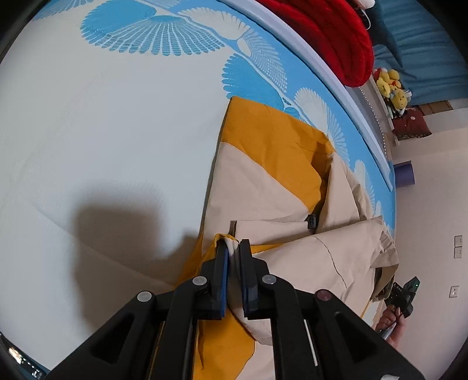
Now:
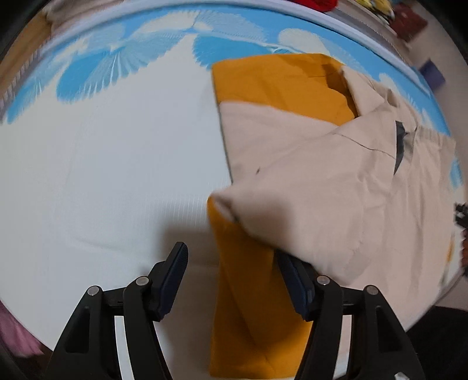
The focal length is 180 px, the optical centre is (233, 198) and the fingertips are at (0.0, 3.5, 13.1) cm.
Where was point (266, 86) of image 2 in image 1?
[269, 146]
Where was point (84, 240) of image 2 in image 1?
[41, 210]
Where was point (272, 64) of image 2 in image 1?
[282, 125]
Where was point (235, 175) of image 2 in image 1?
[210, 215]
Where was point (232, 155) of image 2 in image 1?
[215, 195]
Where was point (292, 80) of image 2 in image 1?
[290, 150]
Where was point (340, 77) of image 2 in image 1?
[326, 161]
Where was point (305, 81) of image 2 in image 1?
[298, 154]
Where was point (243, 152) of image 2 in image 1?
[226, 198]
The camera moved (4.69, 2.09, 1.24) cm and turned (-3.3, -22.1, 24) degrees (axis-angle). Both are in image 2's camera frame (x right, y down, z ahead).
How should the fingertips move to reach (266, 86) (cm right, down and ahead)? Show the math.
Same point in image 1: (269, 146)
Lens distortion: too large to triangulate
Estimated depth ~ 16.6 cm
Right of the camera ~ 3.6 cm
Down from the camera ~ -12.2 cm
Offset = (right, down, depth) - fingertips = (3.6, -12.2, 16.6) - (0.0, 3.5, 13.1) = (3.6, -15.7, 3.5) cm
Is that point where the fingertips would close? no
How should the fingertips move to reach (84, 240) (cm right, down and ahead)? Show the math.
Same point in image 1: (41, 210)
Lens distortion: too large to triangulate
Estimated depth ~ 13.6 cm
Right of the camera ~ -15.5 cm
Down from the camera ~ 4.4 cm
Offset = (right, down, depth) - fingertips = (-15.5, 4.4, 13.6) - (0.0, 3.5, 13.1) = (-15.5, 0.9, 0.5) cm
Is that point where the fingertips would close? no
